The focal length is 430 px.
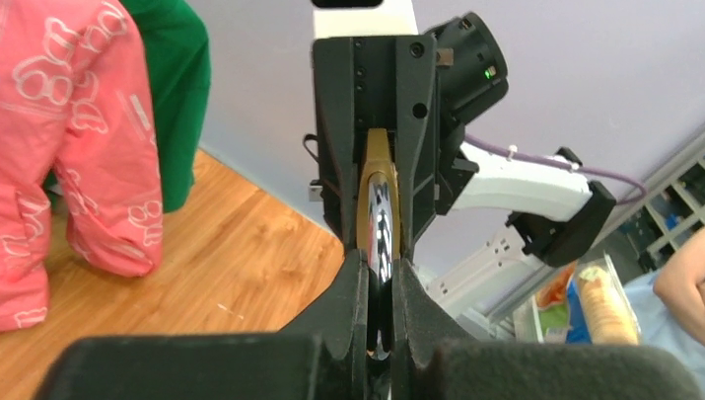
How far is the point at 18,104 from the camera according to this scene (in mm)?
342

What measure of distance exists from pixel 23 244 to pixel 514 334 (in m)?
0.92

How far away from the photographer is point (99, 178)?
1.418 ft

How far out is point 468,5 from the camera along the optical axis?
2.239ft

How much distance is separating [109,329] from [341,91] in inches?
19.18

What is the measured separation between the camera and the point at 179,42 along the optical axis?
464 mm

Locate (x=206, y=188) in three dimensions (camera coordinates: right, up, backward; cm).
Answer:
(-26.8, 2.1, -80.6)

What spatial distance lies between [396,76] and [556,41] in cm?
58.0

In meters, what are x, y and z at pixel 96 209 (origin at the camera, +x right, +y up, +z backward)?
(-0.264, -0.010, -0.455)

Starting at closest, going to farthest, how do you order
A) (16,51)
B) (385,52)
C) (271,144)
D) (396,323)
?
(396,323) → (385,52) → (16,51) → (271,144)

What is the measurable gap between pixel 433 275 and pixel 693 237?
2.224ft

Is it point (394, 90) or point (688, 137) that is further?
point (688, 137)

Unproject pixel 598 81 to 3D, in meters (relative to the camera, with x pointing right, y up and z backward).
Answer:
(0.409, 0.197, -0.682)

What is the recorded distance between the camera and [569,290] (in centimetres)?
85.7

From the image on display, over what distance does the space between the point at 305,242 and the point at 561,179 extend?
517mm

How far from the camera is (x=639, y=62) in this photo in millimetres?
653

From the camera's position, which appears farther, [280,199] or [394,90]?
[280,199]

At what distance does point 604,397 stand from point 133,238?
1.778 feet

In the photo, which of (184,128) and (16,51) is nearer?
(16,51)

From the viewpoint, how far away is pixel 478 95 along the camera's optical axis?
31.5cm

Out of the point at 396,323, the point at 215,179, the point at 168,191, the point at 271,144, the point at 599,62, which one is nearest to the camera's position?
the point at 396,323

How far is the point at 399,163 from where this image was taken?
20.2cm

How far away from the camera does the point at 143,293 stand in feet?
1.96
